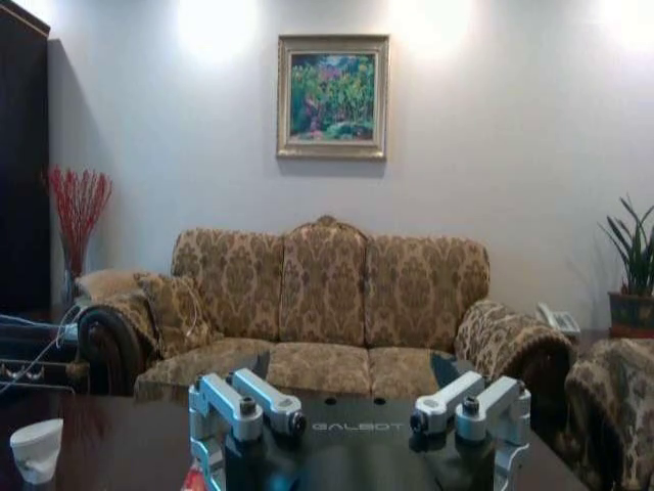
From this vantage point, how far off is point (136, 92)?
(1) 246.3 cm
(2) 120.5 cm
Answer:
(1) 246.3 cm
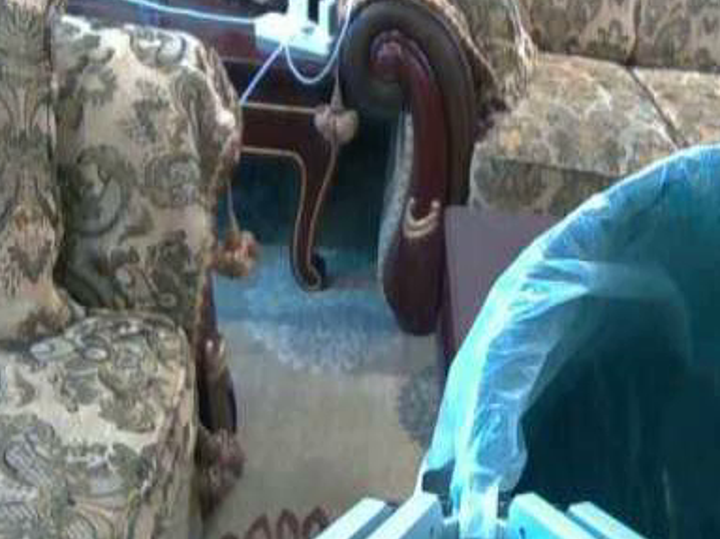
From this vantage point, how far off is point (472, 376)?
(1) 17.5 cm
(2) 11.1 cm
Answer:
(1) 17.5 cm
